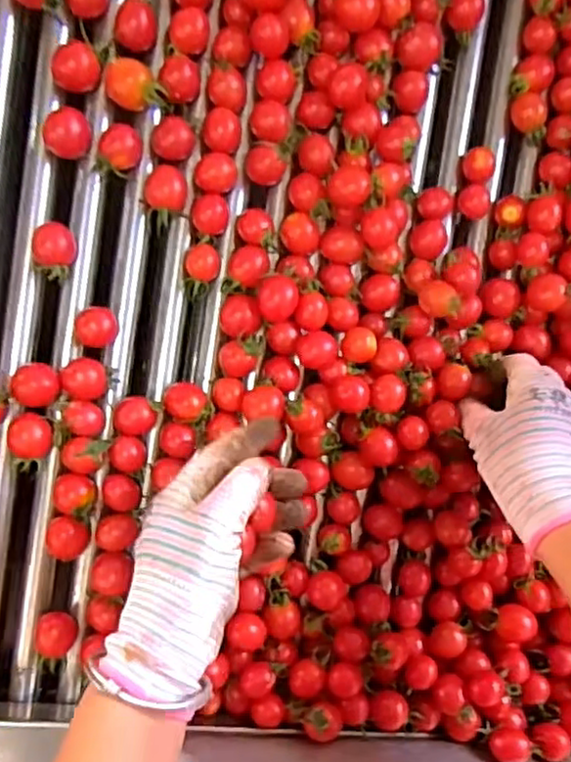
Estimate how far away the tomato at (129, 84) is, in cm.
43.5
